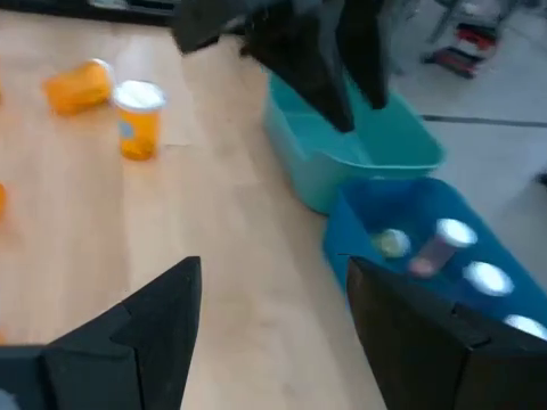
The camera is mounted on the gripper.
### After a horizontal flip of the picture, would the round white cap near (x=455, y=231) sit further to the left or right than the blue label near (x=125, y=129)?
left

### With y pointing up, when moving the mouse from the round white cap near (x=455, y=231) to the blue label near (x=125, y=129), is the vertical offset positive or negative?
positive

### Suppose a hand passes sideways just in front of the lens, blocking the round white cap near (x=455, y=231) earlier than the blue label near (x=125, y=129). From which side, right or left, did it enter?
right

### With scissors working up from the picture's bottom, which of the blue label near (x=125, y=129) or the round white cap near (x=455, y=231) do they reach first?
the round white cap

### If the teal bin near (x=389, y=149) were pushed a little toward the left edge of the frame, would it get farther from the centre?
no

